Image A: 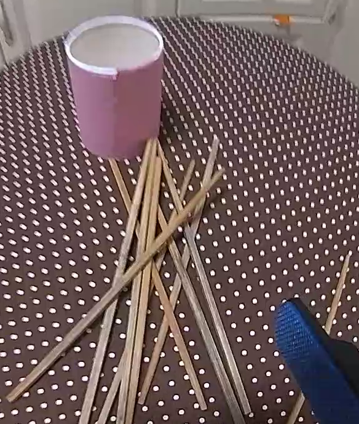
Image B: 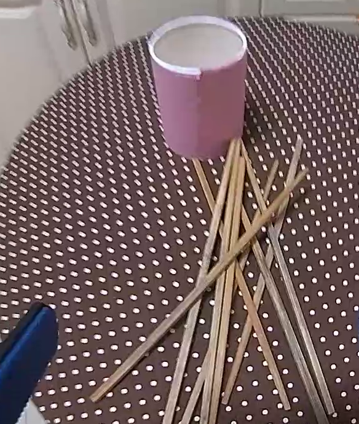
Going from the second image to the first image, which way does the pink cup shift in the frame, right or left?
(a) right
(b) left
(b)
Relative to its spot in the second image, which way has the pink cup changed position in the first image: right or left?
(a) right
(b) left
(b)
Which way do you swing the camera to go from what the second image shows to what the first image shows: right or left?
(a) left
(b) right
(b)
